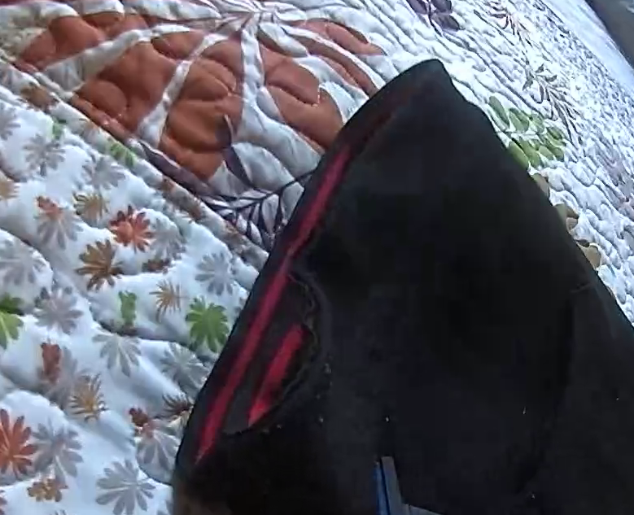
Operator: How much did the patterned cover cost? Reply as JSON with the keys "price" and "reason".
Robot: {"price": null, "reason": "The photo can't show what the cover cost, and no price tag is visible."}
Operator: Which one is deeper in the image, the surface at [483, 27] or the surface at [2, 109]?
Robot: The surface at [483, 27]
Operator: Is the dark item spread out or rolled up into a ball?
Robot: It is spread out rather than rolled up.
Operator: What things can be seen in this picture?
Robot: A black cloth item with red stripes lies on a white quilt printed with leaves and flowers, and part of the gripper shows at the bottom edge.
